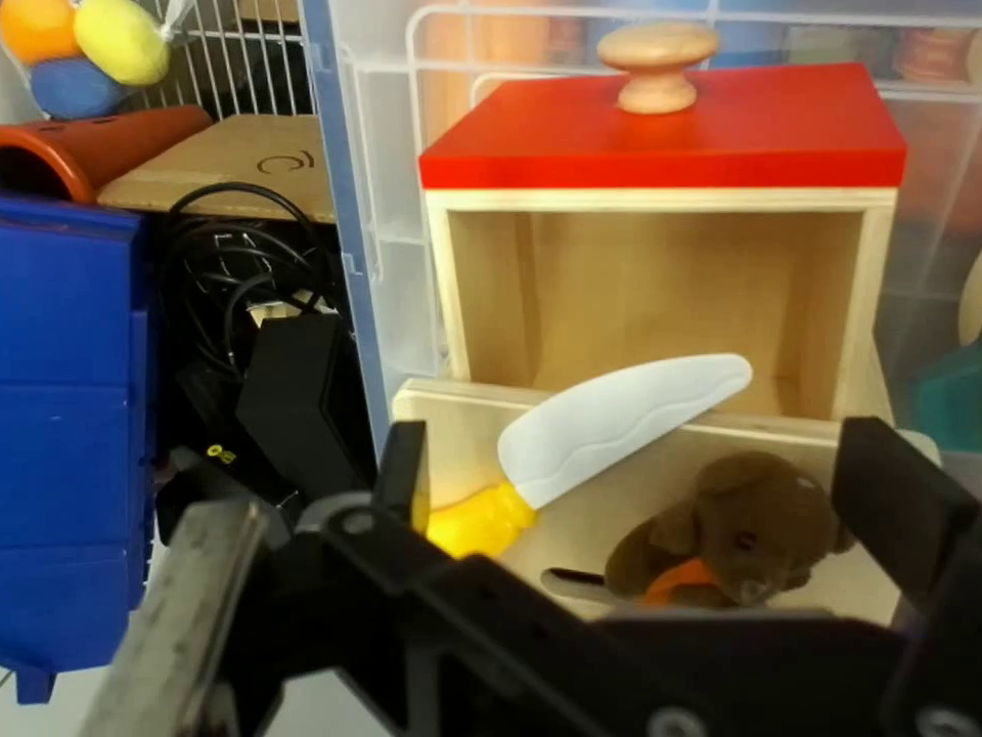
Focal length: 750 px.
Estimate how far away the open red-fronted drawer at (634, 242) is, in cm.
18.8
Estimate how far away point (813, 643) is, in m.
0.087
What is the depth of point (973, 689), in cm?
7.1
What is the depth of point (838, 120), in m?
0.187
